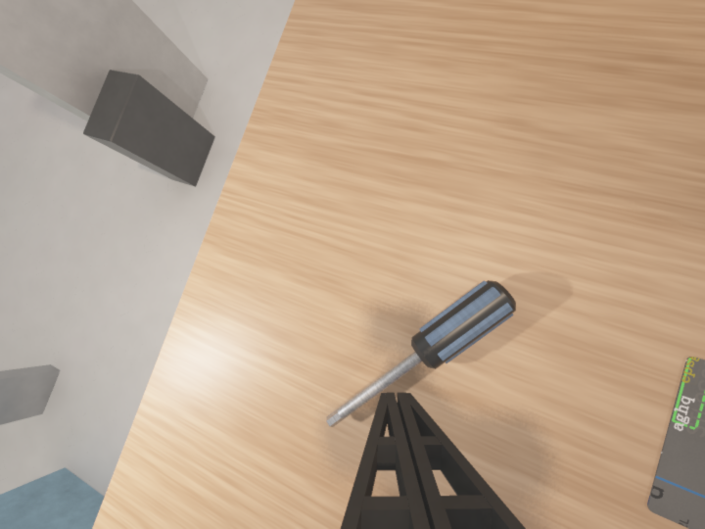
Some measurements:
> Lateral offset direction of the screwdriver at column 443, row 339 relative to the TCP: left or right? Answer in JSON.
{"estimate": "right"}
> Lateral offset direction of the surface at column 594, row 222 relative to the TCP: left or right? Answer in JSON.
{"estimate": "right"}
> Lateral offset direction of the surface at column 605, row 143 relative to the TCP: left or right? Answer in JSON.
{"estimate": "right"}
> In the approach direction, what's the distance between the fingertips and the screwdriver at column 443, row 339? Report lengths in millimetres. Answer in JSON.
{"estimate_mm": 76}
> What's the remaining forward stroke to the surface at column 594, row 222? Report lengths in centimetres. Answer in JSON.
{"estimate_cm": 10}
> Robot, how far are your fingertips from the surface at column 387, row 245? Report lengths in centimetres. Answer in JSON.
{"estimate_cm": 13}
